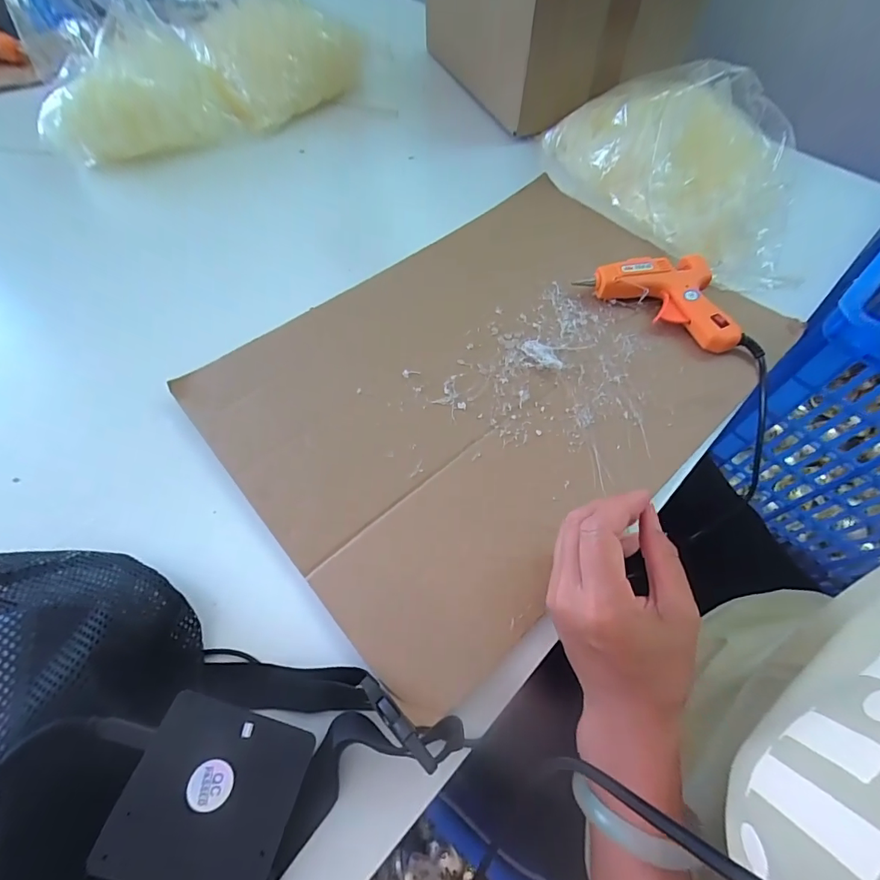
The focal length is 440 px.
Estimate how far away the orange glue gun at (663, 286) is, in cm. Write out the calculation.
Edges: (598, 267), (742, 337)
Real size ≈ 16.2 cm
Apparent size = √((742 - 598)² + (337 - 267)²) = 160 px
Depth = focal length · real size / apparent size = 440 · 16.2 / 160 = 44.5 cm
